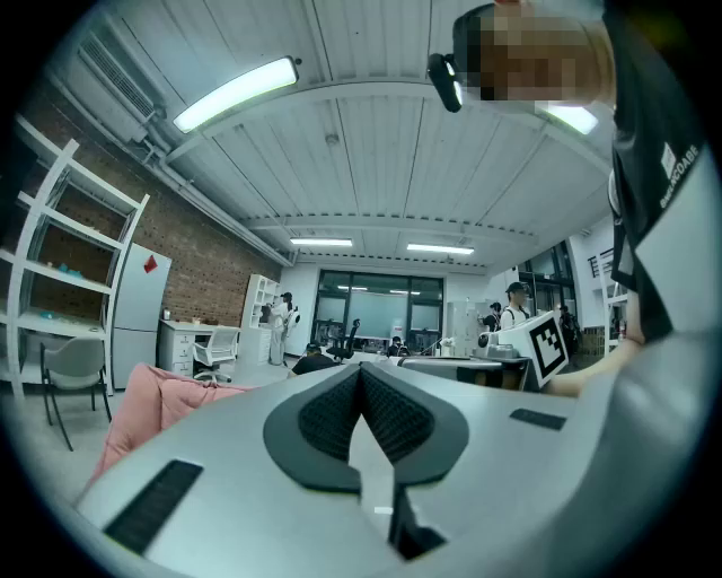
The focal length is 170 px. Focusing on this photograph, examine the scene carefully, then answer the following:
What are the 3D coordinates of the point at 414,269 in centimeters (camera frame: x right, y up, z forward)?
(134.9, 50.2, 414.1)

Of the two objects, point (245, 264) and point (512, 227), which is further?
point (245, 264)

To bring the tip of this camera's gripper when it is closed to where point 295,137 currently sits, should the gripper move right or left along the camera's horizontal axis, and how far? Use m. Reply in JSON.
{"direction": "left", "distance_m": 0.671}

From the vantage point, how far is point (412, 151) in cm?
141.7

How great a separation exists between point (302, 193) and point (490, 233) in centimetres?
301.6

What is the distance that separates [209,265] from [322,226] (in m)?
2.060

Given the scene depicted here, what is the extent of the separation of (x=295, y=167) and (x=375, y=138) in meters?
1.020

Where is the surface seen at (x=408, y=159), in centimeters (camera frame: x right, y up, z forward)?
(51.2, 137.4, 152.1)

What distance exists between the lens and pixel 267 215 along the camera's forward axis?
2.793 meters

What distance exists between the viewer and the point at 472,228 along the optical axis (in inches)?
94.48

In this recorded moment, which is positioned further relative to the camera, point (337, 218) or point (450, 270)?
point (450, 270)

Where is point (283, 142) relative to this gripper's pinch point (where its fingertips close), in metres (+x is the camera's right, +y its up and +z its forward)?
(-0.819, 1.604, 1.277)

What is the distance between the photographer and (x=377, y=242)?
3.445 meters

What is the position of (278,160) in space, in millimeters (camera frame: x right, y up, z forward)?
(-976, 1523, 1628)

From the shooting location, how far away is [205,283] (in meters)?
2.289

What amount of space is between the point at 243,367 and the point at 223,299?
129.0 cm

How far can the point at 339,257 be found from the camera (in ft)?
14.271

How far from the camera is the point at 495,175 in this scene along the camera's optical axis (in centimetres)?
142.9

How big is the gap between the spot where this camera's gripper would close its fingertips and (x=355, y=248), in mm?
3908

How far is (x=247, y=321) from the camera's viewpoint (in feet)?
10.099

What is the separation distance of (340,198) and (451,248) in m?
2.001

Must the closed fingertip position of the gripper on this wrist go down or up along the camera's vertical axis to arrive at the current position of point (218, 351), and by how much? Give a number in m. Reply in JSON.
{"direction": "down", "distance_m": 0.777}

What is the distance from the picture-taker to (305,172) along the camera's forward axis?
71.42 inches

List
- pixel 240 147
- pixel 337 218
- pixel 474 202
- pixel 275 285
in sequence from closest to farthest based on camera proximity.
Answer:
1. pixel 240 147
2. pixel 474 202
3. pixel 337 218
4. pixel 275 285

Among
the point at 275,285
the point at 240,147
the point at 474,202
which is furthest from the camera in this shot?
the point at 275,285

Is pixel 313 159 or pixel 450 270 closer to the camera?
pixel 313 159

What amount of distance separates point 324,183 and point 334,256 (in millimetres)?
2436
